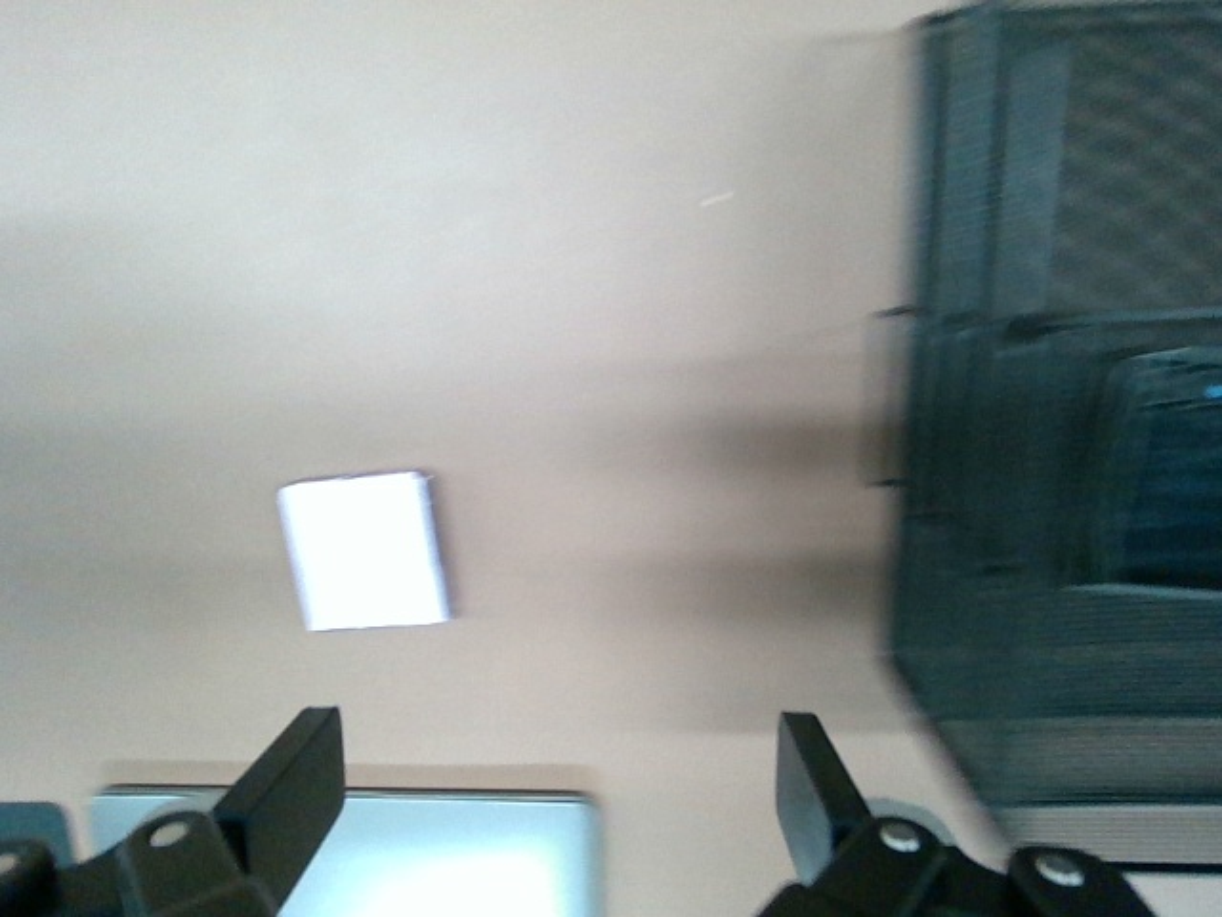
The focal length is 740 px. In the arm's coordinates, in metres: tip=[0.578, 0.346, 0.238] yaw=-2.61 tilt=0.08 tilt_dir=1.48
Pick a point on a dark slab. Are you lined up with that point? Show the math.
Dark slab: at (1167, 480)
Going straight down, the gripper lands at: (613, 490)
Error right in the picture ≈ 0.197 m
Error up in the picture ≈ 0.035 m
Picture right, in the arm's axes = (cos(yaw), sin(yaw)) = (cos(-2.61), sin(-2.61)) = (-0.862, -0.507)
Picture up, in the arm's axes = (-sin(yaw), cos(yaw)) = (0.507, -0.862)
Move = error right × picture right + error up × picture up = 0.197 × (-0.862, -0.507) + 0.035 × (0.507, -0.862) = (-0.152, -0.130) m
New position = tip + move = (0.578, 0.346) + (-0.152, -0.130) = (0.426, 0.216) m
Distance to move = √((-0.152)² + (-0.130)²) = 0.200 m
Lined up (within 0.02 m)? 0.200 ≥ 0.02, so no
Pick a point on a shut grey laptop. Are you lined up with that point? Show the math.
Shut grey laptop: at (346, 851)
Going straight down, the gripper lands at: (613, 490)
Error right in the picture ≈ -0.165 m
Error up in the picture ≈ -0.225 m
Picture right, in the arm's axes = (cos(yaw), sin(yaw)) = (cos(-2.61), sin(-2.61)) = (-0.862, -0.507)
Picture up, in the arm's axes = (-sin(yaw), cos(yaw)) = (0.507, -0.862)
Move = error right × picture right + error up × picture up = -0.165 × (-0.862, -0.507) + (-0.225) × (0.507, -0.862) = (0.028, 0.278) m
New position = tip + move = (0.578, 0.346) + (0.028, 0.278) = (0.606, 0.624) m
Distance to move = √(0.028² + 0.278²) = 0.279 m
Lined up (within 0.02 m)? 0.279 ≥ 0.02, so no
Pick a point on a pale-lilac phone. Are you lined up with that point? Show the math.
Pale-lilac phone: at (440, 860)
Going straight down, the gripper lands at: (613, 490)
Error right in the picture ≈ -0.108 m
Error up in the picture ≈ -0.230 m
Picture right, in the arm's axes = (cos(yaw), sin(yaw)) = (cos(-2.61), sin(-2.61)) = (-0.862, -0.507)
Picture up, in the arm's axes = (-sin(yaw), cos(yaw)) = (0.507, -0.862)
Move = error right × picture right + error up × picture up = -0.108 × (-0.862, -0.507) + (-0.230) × (0.507, -0.862) = (-0.024, 0.253) m
New position = tip + move = (0.578, 0.346) + (-0.024, 0.253) = (0.554, 0.599) m
Distance to move = √((-0.024)² + 0.253²) = 0.254 m
Lined up (within 0.02 m)? 0.254 ≥ 0.02, so no
